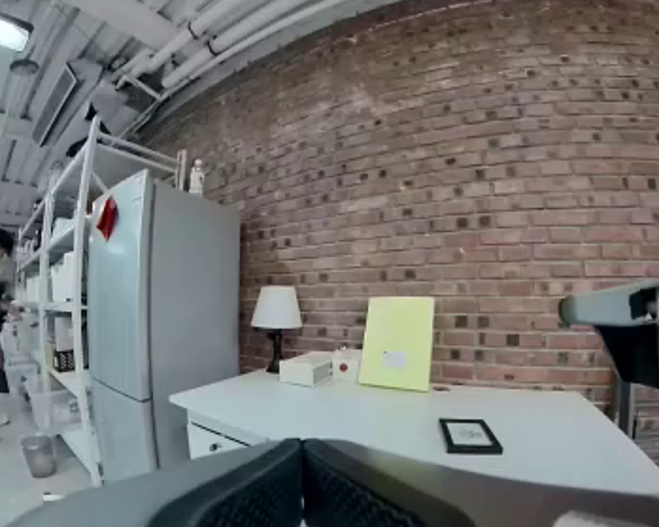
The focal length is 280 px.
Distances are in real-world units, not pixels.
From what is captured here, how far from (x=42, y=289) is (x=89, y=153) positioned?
41.07 inches

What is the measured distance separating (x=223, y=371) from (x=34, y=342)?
1.940 meters

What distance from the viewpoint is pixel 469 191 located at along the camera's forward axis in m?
1.002

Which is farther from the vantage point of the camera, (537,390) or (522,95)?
(522,95)

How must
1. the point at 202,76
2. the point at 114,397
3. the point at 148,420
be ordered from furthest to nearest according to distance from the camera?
the point at 202,76, the point at 114,397, the point at 148,420

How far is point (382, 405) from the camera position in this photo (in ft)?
2.439

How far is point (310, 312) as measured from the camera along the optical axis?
121.6cm

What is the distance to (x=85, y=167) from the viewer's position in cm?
105.2

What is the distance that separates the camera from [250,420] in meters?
0.611

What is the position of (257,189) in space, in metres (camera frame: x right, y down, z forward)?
(-0.359, -0.382, 1.424)

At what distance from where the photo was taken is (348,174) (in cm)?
121.7

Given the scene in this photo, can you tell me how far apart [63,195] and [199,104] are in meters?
1.149

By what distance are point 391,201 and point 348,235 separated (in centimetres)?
21.9

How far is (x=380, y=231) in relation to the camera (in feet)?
3.701

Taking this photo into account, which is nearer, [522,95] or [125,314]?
[125,314]

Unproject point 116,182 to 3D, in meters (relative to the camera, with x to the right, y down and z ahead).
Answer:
(-1.301, -0.546, 1.489)

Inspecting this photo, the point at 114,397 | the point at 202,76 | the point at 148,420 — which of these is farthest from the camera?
the point at 202,76

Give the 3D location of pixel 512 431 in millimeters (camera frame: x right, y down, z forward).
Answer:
(430, 367, 533)

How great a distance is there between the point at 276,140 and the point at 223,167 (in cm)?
37.3

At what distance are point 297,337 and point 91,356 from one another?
0.949 metres

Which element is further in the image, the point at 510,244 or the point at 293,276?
the point at 293,276

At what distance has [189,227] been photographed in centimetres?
107.3

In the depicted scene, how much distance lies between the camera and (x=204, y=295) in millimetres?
1117
